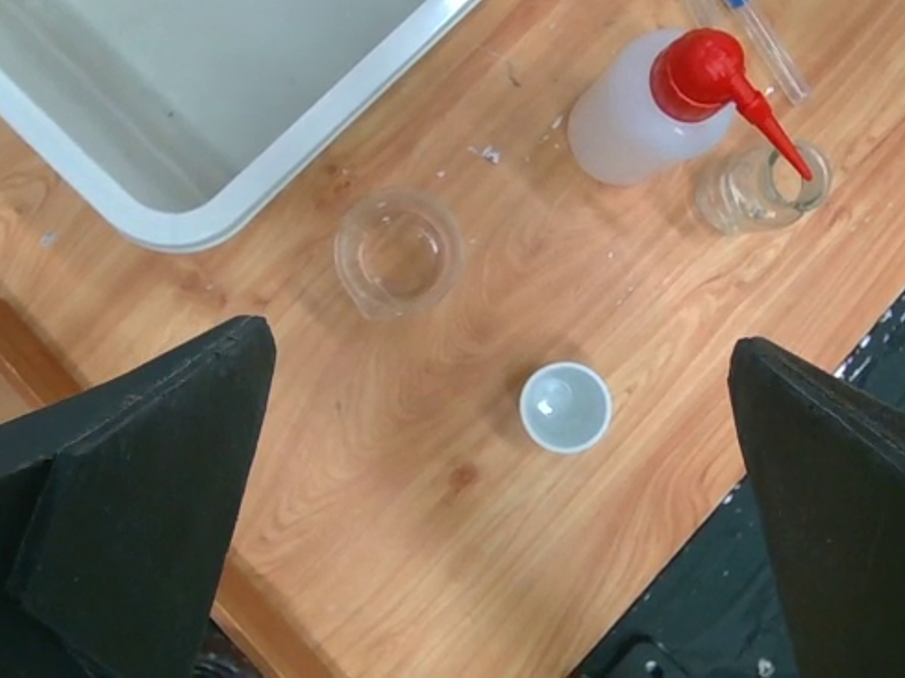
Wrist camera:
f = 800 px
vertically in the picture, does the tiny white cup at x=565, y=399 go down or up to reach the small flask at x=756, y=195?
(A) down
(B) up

B

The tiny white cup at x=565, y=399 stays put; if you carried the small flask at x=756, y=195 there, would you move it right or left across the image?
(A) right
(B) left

B

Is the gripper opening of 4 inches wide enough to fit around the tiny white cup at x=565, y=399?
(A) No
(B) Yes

B

